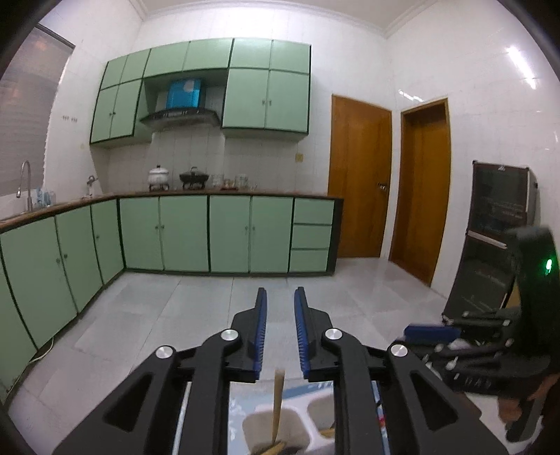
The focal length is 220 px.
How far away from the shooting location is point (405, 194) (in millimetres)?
2396

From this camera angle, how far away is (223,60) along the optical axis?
57.98 inches

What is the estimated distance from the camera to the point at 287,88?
164.3cm

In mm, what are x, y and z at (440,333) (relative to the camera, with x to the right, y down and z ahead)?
(146, 87, 140)

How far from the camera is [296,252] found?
197.9 cm

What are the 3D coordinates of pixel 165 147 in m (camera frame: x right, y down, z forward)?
(-1.300, -1.022, 2.014)

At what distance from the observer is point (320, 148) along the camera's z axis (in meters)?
2.274

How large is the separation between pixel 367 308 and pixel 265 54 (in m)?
2.482

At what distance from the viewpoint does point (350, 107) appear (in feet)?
7.128

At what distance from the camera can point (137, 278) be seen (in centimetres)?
169.3

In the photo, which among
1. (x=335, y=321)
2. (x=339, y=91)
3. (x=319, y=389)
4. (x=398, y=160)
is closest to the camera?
(x=319, y=389)

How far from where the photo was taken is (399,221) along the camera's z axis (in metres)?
2.488

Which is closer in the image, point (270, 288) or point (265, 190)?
point (270, 288)

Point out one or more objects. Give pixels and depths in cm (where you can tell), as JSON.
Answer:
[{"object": "white holder", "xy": [301, 417], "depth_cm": 18.9}, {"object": "green light", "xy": [548, 263]}]

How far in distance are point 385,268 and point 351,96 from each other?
2.166m

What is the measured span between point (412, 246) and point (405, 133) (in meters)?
1.466

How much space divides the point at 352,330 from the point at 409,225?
71.97 inches

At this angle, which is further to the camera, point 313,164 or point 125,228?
point 313,164
